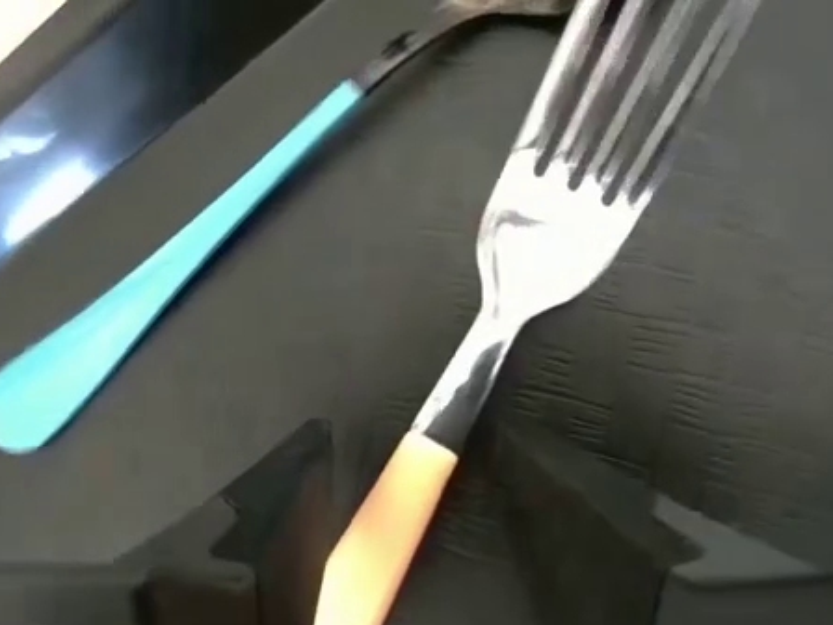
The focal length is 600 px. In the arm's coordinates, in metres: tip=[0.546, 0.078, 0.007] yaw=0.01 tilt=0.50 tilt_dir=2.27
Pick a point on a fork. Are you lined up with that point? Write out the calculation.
Fork: pixel (512, 319)
Spot straight below the gripper: (412, 439)
Offset right in the picture ≈ 0.017 m
Offset up in the picture ≈ 0.021 m
Picture right, in the arm's axes = (cos(yaw), sin(yaw)) = (cos(0.01), sin(0.01)) = (1.000, 0.010)
Picture up, in the arm's axes = (-sin(yaw), cos(yaw)) = (-0.010, 1.000)
Move = offset right × picture right + offset up × picture up = 0.017 × (1.000, 0.010) + 0.021 × (-0.010, 1.000) = (0.017, 0.021) m
Target = tip + move = (0.546, 0.078) + (0.017, 0.021) = (0.563, 0.099) m
Distance to move = √(0.017² + 0.021²) = 0.027 m
Lined up (within 0.02 m)? 0.027 ≥ 0.02, so no
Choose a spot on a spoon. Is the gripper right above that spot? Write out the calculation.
Spoon: pixel (175, 270)
Spot straight below the gripper: (412, 439)
Offset right in the picture ≈ -0.050 m
Offset up in the picture ≈ 0.031 m
Picture right, in the arm's axes = (cos(yaw), sin(yaw)) = (cos(0.01), sin(0.01)) = (1.000, 0.010)
Picture up, in the arm's axes = (-sin(yaw), cos(yaw)) = (-0.010, 1.000)
Move = offset right × picture right + offset up × picture up = -0.050 × (1.000, 0.010) + 0.031 × (-0.010, 1.000) = (-0.050, 0.030) m
Target = tip + move = (0.546, 0.078) + (-0.050, 0.030) = (0.496, 0.108) m
Distance to move = √((-0.050)² + 0.030²) = 0.058 m
Lined up (within 0.02 m)? 0.058 ≥ 0.02, so no
